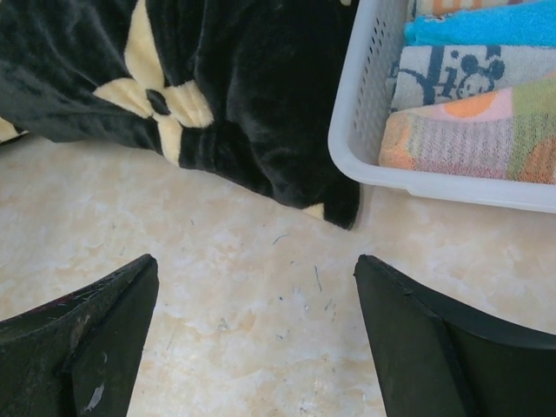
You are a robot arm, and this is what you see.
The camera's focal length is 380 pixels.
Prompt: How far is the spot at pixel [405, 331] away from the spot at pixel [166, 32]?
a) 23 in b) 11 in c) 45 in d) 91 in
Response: b

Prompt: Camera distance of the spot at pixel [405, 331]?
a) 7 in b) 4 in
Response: b

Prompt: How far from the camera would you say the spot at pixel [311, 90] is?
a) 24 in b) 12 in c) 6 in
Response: b

